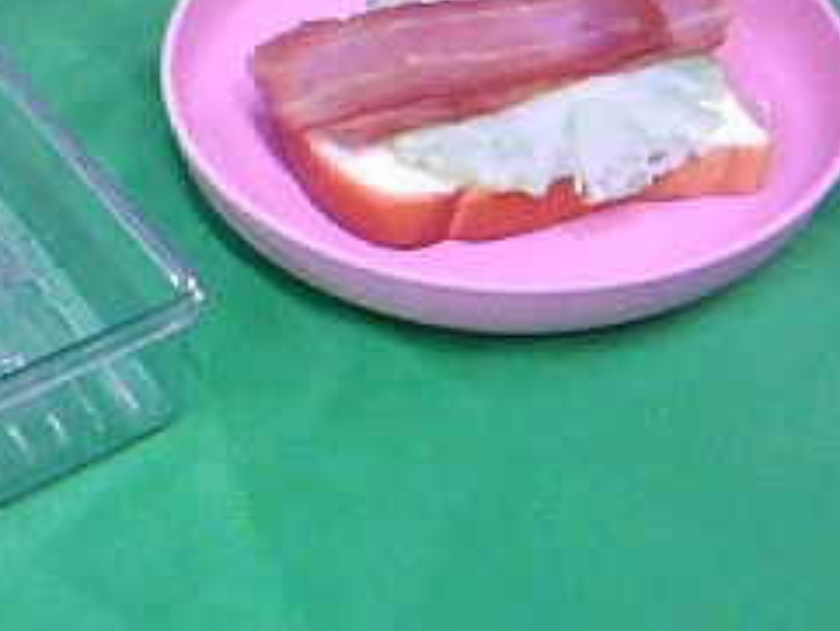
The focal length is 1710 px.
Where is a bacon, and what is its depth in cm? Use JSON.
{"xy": [374, 74], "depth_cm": 51.7}
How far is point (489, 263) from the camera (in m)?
0.505
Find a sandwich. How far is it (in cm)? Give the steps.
Pixel: (521, 85)
Edge pixels: (276, 135), (715, 50)
Span in pixels = sqrt((715 - 276)^2 + (135 - 50)^2) = 447 px
True span ≈ 13.8 cm
Depth = focal length * true span / span in pixels = 1710 * 13.8 / 447 = 52.8 cm
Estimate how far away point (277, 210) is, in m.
0.519
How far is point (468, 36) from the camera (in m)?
0.526
